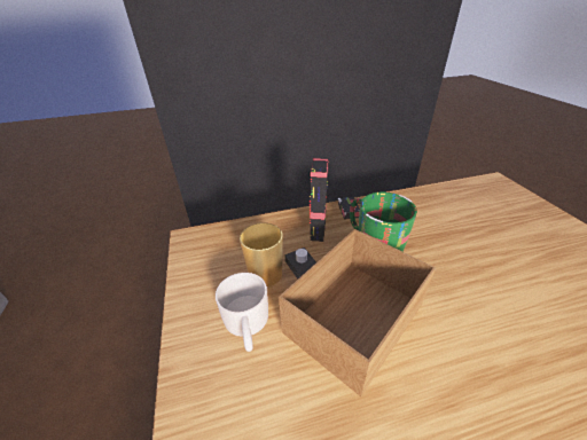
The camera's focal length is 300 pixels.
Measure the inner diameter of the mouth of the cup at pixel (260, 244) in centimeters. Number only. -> 6.5
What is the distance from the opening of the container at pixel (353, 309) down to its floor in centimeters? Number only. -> 8.3
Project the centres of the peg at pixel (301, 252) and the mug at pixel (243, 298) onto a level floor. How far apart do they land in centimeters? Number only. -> 14.0
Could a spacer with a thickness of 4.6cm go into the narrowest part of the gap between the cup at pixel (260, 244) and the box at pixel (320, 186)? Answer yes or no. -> yes
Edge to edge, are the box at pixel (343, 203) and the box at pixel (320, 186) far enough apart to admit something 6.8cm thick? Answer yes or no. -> no
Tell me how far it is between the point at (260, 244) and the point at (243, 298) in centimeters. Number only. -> 9.9
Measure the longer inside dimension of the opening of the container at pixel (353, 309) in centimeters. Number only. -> 17.8
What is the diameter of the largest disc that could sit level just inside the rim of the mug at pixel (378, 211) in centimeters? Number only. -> 8.7
